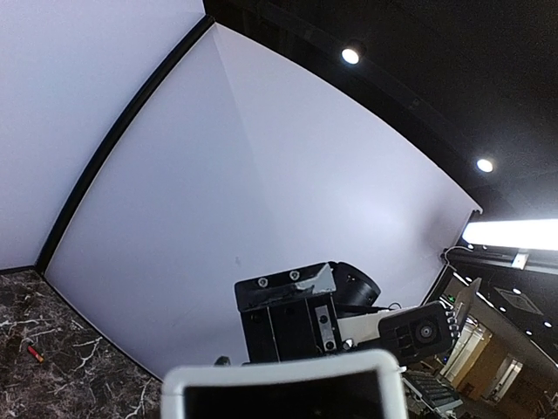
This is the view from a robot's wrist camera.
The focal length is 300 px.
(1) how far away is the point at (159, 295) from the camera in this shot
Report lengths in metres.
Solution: 0.760
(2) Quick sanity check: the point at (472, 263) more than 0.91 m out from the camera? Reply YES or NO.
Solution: NO
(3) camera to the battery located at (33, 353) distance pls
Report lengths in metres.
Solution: 0.433
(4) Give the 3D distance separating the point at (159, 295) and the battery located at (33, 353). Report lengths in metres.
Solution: 0.383
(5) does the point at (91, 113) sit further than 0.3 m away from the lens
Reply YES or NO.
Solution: YES
